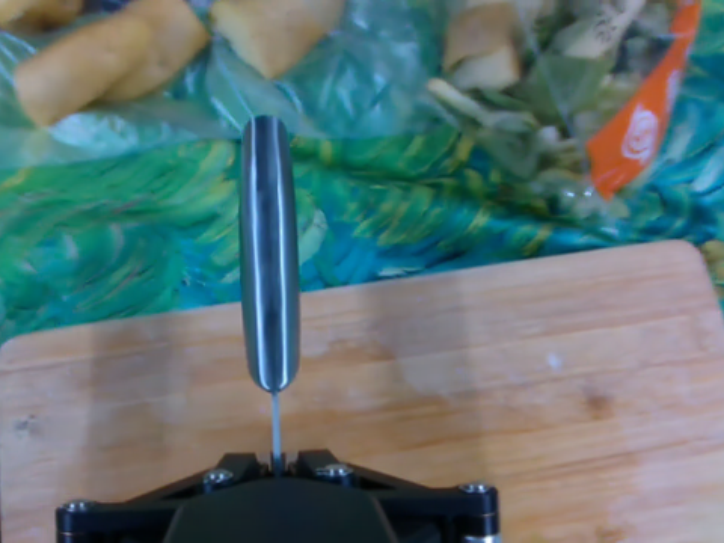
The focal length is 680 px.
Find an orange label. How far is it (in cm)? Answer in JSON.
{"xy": [625, 145], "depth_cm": 29.7}
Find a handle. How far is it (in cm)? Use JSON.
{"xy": [269, 217], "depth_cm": 17.0}
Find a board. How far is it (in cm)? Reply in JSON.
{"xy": [534, 376], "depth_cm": 30.6}
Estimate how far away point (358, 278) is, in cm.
32.7
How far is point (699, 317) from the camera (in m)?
0.311
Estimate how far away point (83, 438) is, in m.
0.302
